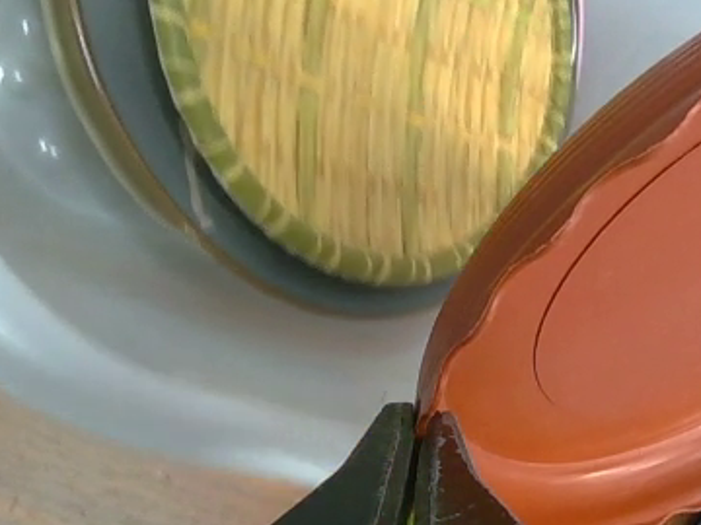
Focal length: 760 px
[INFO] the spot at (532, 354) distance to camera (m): 0.151
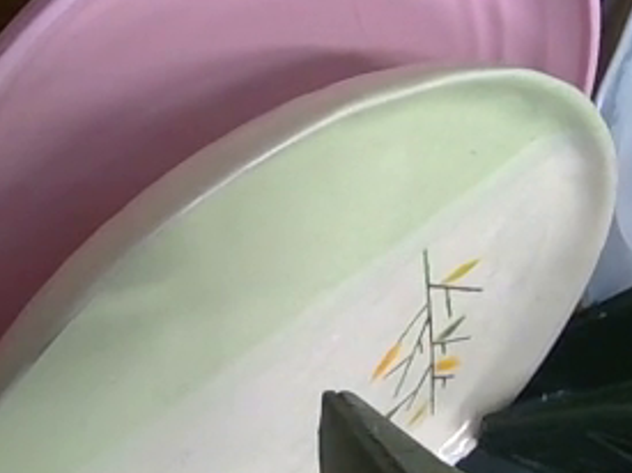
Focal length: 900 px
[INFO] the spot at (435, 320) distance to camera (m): 0.257
